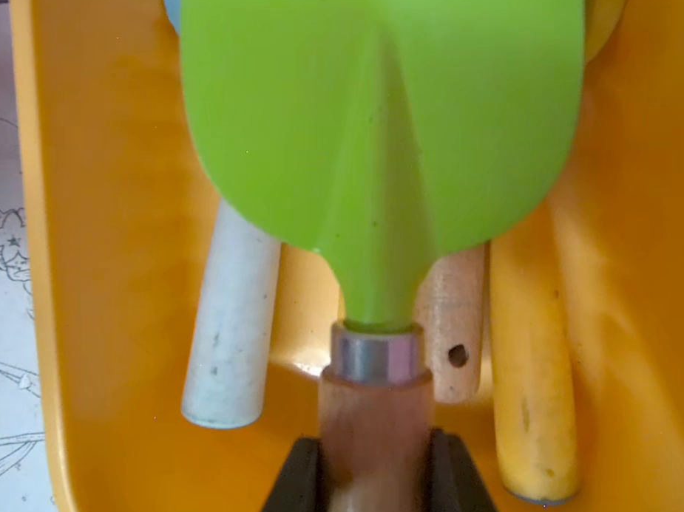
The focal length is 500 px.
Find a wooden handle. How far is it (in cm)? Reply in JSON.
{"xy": [376, 420], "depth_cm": 7.6}
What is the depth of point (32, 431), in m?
0.20
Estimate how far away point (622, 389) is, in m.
0.15
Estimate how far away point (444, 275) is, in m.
0.15
